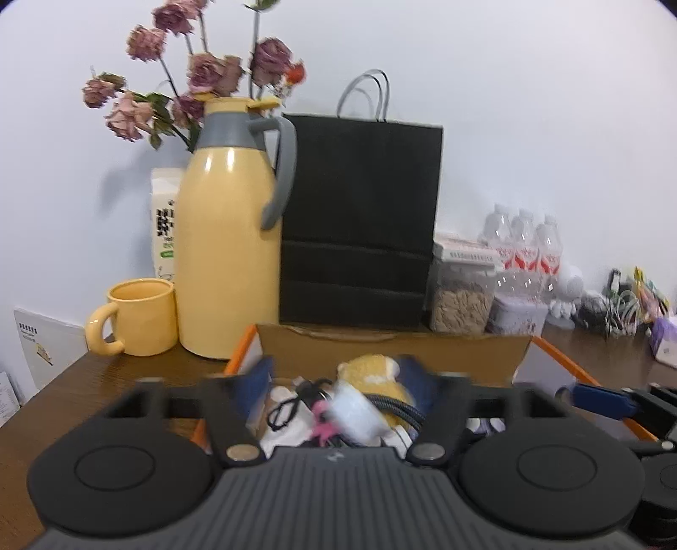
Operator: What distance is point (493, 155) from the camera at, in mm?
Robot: Depth: 533 millimeters.
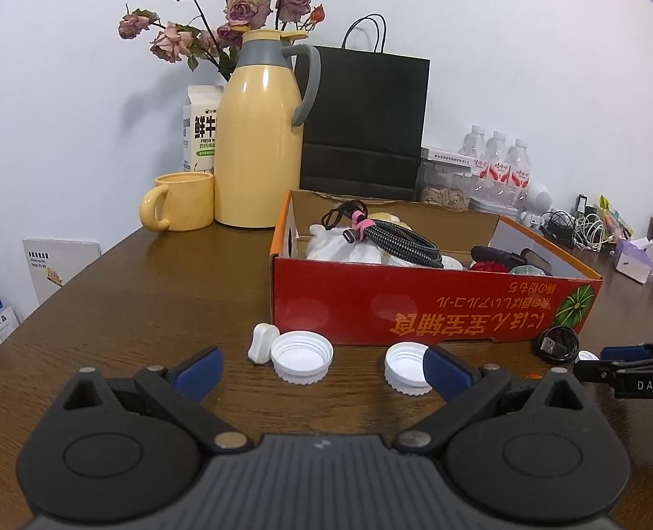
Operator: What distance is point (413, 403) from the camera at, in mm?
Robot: Depth: 183 millimeters.
